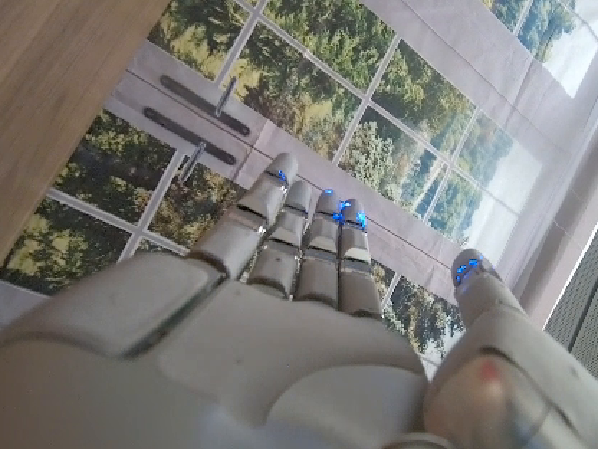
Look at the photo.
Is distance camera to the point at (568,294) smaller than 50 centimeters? no
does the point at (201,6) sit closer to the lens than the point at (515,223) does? yes
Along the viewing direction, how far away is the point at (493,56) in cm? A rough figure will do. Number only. 55
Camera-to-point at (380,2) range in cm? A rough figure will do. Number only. 52
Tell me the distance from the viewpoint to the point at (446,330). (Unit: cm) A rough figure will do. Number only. 60
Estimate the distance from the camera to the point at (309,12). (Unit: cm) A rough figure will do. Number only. 50
